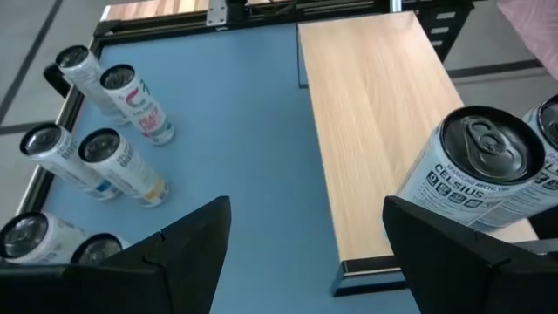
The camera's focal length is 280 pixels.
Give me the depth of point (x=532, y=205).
21.2 centimetres

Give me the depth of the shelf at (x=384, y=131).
38.9 centimetres

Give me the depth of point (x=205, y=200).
52.1 centimetres

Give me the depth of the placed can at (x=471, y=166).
16.3 centimetres

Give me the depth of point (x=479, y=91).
146.3 centimetres

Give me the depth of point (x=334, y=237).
47.6 centimetres

